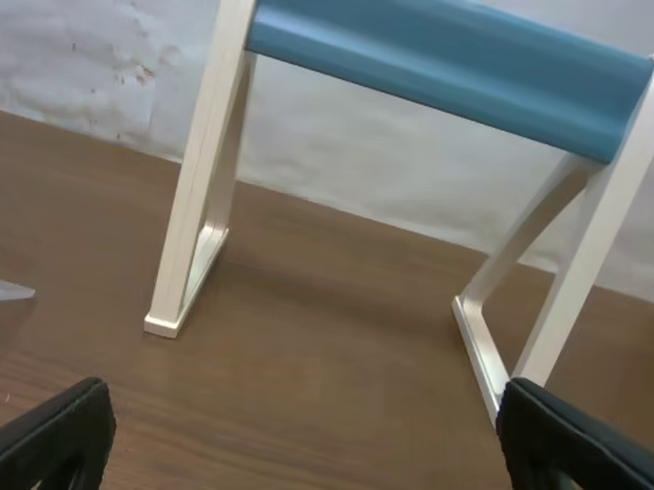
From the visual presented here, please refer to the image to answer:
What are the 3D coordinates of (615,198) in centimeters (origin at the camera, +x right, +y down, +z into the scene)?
(19.7, -3.2, 31.4)

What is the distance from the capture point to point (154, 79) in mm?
571

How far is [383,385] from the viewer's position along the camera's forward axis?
36.2 cm

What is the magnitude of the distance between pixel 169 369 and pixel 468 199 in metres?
0.471

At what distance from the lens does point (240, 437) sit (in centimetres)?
28.1

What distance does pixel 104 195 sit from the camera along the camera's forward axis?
18.97 inches

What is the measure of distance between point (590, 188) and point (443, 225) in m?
0.323

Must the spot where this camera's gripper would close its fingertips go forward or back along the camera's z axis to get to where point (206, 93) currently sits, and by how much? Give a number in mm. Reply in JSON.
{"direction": "forward", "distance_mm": 190}

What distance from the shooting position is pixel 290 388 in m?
0.330

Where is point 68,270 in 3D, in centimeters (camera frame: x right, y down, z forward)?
(-21.7, 2.1, 36.3)

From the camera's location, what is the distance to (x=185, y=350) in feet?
1.080

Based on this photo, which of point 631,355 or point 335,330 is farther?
point 631,355

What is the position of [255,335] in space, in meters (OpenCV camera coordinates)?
(-0.060, 0.075, 0.367)

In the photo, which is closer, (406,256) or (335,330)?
(335,330)

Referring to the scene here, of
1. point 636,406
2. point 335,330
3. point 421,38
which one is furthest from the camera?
point 636,406

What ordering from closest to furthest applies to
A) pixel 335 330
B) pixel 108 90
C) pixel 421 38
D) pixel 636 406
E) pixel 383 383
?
pixel 421 38 → pixel 383 383 → pixel 335 330 → pixel 636 406 → pixel 108 90

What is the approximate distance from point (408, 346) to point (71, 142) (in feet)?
1.620

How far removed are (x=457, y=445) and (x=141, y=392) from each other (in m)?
0.229

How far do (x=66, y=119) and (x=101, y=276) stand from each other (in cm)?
34.4

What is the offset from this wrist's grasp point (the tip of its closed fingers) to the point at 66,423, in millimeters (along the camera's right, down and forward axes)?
(-41, -4, -22)

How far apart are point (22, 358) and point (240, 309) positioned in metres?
0.165

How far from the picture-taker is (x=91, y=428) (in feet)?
0.271

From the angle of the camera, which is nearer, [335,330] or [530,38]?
[530,38]

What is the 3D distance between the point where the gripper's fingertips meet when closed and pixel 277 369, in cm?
25.5

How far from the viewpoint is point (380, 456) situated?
0.303 m

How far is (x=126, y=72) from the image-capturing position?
0.567 m

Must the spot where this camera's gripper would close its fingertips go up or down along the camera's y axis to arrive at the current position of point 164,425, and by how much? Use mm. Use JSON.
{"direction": "down", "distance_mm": 78}
